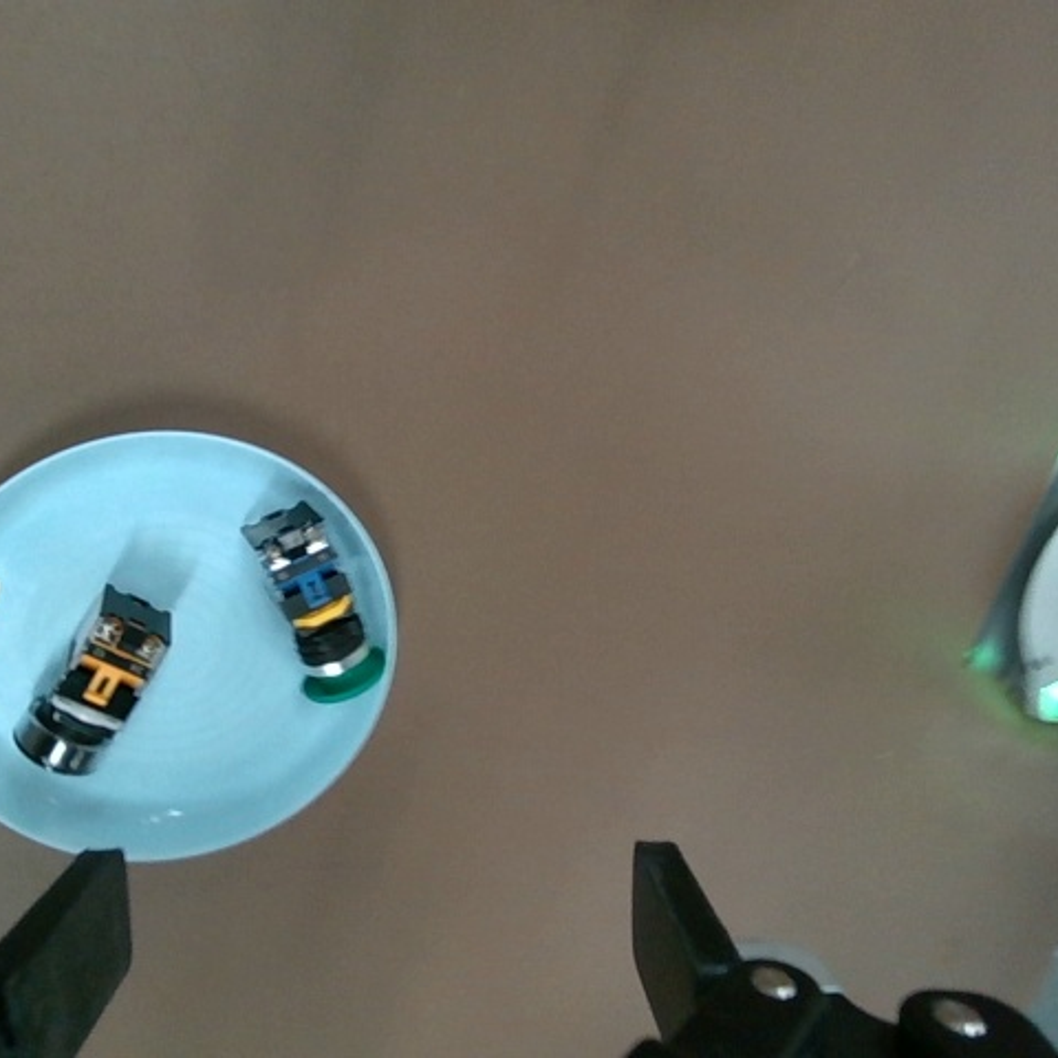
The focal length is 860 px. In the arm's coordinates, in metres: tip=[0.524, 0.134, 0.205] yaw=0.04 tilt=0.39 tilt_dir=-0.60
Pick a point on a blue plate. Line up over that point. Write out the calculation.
Blue plate: pixel (223, 750)
Where the gripper would land: (264, 565)
Error right in the image ≈ -0.022 m
Error up in the image ≈ -0.094 m
Image right, in the arm's axes = (cos(yaw), sin(yaw)) = (cos(0.04), sin(0.04)) = (0.999, 0.040)
Image up, in the arm's axes = (-sin(yaw), cos(yaw)) = (-0.040, 0.999)
Move = error right * image right + error up * image up = -0.022 * (0.999, 0.040) + (-0.094) * (-0.040, 0.999) = (-0.018, -0.095) m
New position = tip + move = (0.524, 0.134) + (-0.018, -0.095) = (0.506, 0.039) m
Length of the move = sqrt((-0.018)^2 + (-0.095)^2) = 0.097 m
Lined up already (within 0.02 m)? 0.097 >= 0.02, so no
